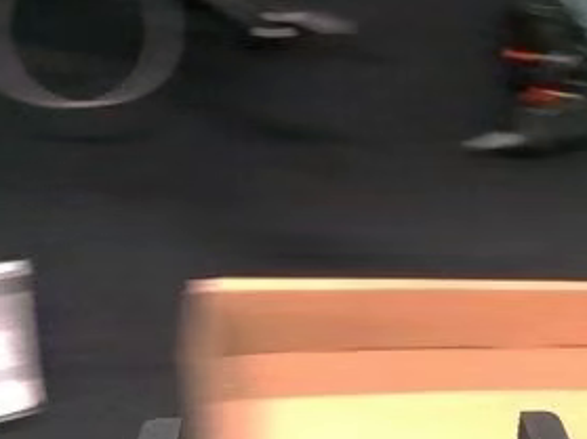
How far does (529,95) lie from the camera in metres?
0.515

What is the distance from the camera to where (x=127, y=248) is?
371mm

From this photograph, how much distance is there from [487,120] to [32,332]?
0.299m

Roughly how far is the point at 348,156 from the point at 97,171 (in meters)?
0.135

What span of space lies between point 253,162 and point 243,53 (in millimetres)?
99

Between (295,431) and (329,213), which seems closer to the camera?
(295,431)

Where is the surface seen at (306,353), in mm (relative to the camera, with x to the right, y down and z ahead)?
(5, 56, 351)

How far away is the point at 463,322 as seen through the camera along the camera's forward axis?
35.7cm

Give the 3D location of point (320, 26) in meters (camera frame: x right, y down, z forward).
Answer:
(0.012, -0.088, 0.369)

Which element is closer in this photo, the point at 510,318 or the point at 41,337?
the point at 41,337

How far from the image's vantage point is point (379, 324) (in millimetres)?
348

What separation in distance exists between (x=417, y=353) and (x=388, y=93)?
193mm

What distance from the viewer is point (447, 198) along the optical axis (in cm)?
44.4

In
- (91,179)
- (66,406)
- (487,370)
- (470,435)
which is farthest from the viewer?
(91,179)

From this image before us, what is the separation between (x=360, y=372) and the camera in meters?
0.350

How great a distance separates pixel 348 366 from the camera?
1.152ft

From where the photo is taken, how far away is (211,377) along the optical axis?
0.333m

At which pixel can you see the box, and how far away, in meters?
[417, 316], 0.349 meters
